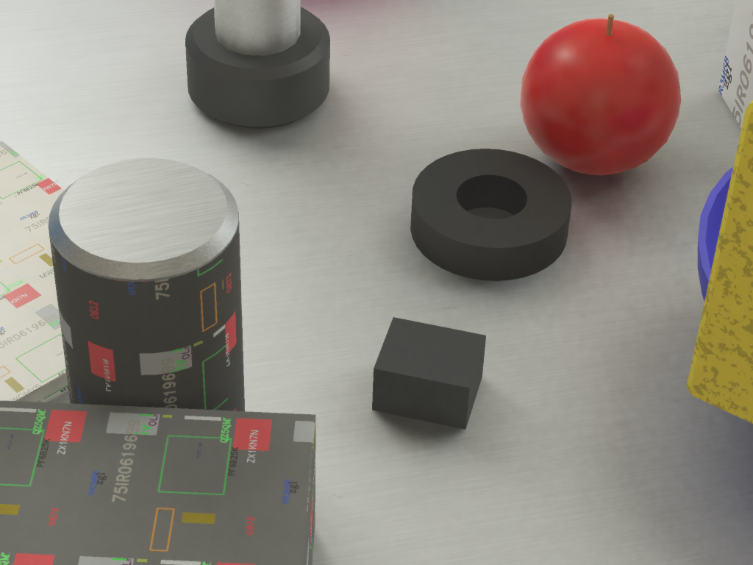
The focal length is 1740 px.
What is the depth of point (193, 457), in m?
0.60
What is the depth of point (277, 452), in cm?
60.1
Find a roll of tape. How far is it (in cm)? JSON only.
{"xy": [490, 238], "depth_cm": 75.8}
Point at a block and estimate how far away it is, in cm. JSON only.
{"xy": [428, 373], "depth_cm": 68.8}
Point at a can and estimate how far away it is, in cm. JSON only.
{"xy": [149, 287], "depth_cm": 58.4}
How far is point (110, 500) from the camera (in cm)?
58.2
